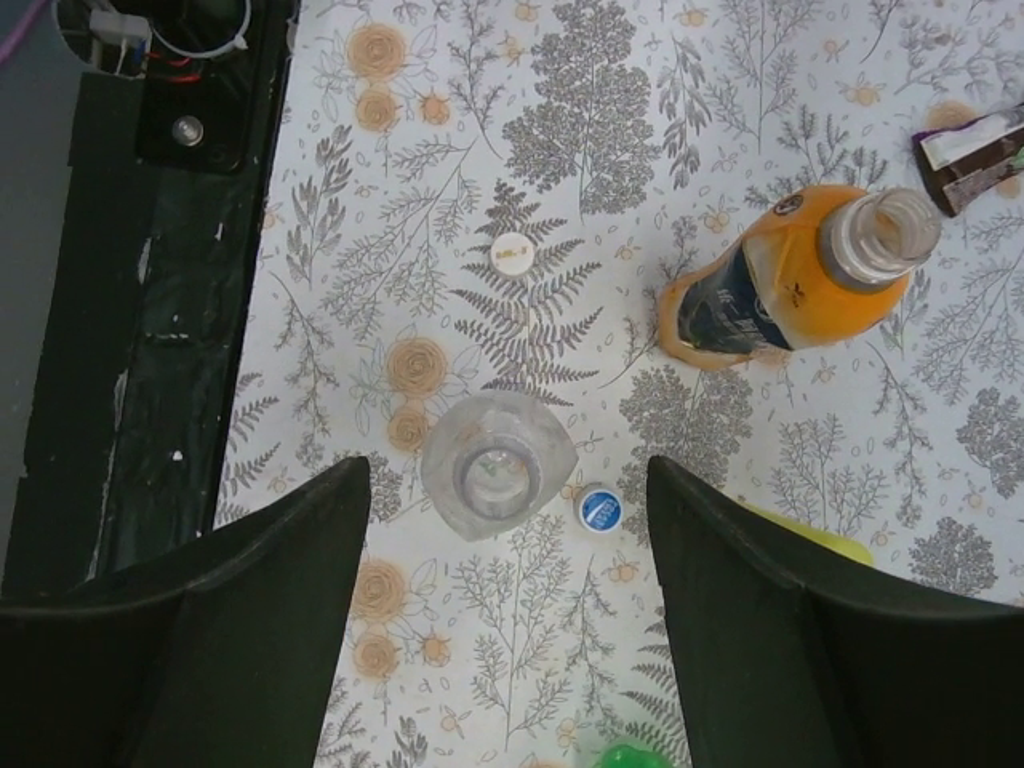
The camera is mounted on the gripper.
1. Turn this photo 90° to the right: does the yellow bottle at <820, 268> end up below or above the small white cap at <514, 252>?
below
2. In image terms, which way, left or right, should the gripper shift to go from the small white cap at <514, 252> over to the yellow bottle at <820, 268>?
right
